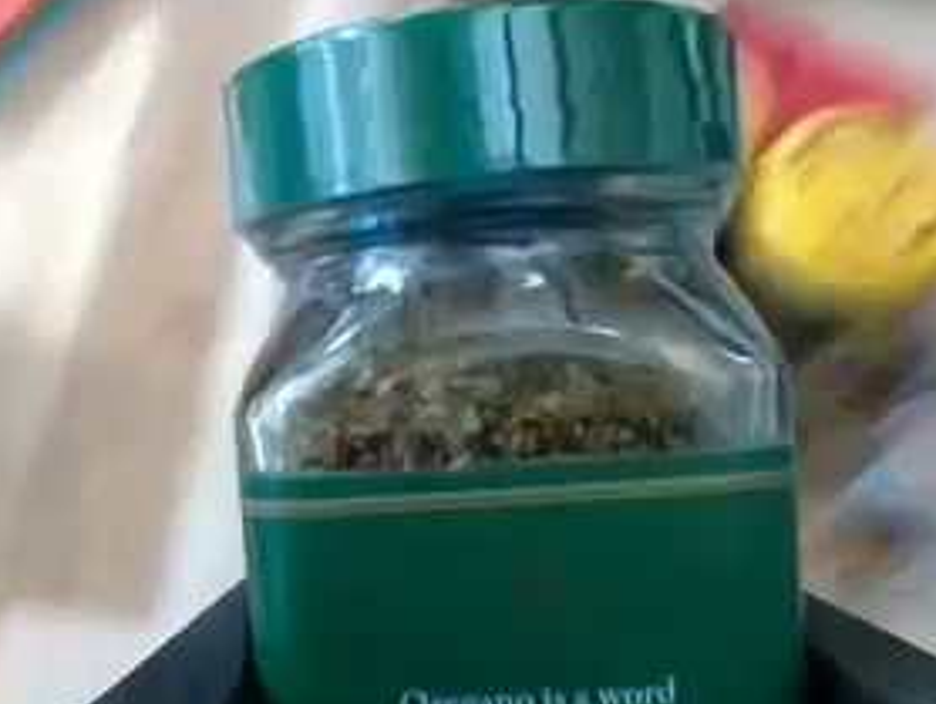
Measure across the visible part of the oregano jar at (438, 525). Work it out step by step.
True size ≈ 4.2 cm
Endpoints: (244, 534), (796, 511)
Size in pixels = √((796 − 244)² + (534 − 511)²) = 552 px
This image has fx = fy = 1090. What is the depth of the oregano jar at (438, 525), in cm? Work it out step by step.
Distance = focal length × true size ÷ size in pixels = 1090 × 4.2 ÷ 552 = 8.3 cm
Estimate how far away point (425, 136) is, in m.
0.08
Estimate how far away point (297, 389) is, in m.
0.08
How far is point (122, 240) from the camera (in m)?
0.35
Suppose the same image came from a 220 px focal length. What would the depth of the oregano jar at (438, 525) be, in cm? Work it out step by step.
Distance = focal length × true size ÷ size in pixels = 220 × 4.2 ÷ 552 = 1.7 cm
